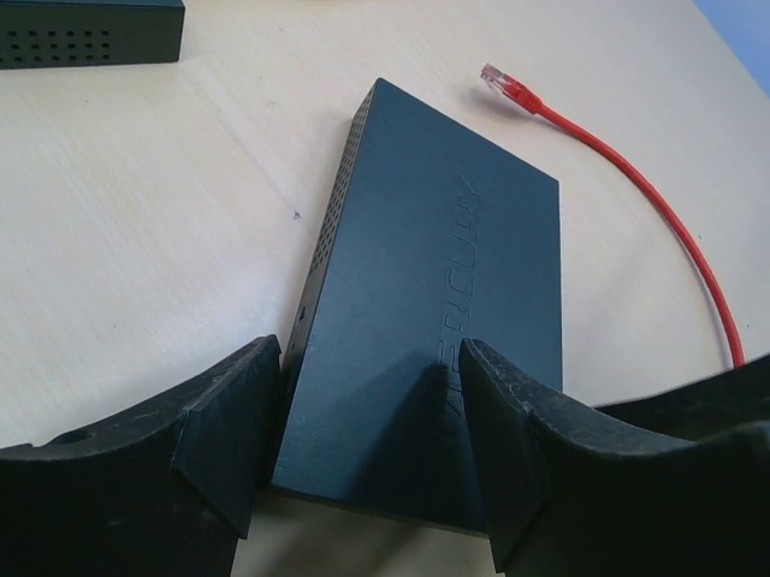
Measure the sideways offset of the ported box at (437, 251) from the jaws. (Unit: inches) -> right by 1 inch
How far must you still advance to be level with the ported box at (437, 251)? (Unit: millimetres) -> about 37 millimetres
